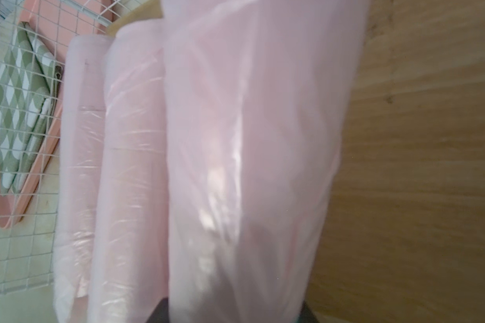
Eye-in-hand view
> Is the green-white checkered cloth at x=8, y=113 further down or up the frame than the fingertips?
up
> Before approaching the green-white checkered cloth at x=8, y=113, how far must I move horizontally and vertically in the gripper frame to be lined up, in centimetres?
left 30.2, down 2.4
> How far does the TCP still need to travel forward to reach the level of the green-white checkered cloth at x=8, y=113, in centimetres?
26.8
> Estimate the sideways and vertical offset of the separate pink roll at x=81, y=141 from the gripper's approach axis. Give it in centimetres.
left 8.3, up 3.0
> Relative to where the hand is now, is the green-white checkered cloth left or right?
left
